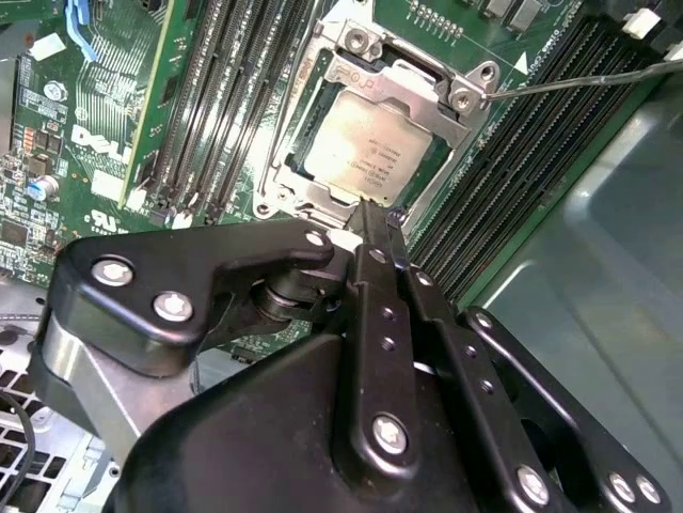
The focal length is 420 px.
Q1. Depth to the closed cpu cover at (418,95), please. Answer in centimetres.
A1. 15.2 centimetres.

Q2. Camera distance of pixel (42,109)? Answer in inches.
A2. 6.7 inches.

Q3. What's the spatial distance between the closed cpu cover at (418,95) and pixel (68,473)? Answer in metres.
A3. 0.247 metres.

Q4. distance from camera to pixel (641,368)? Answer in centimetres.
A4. 13.1 centimetres.

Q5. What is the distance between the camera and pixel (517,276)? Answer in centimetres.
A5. 20.4 centimetres.

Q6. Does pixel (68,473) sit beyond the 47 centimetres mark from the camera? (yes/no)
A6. No.

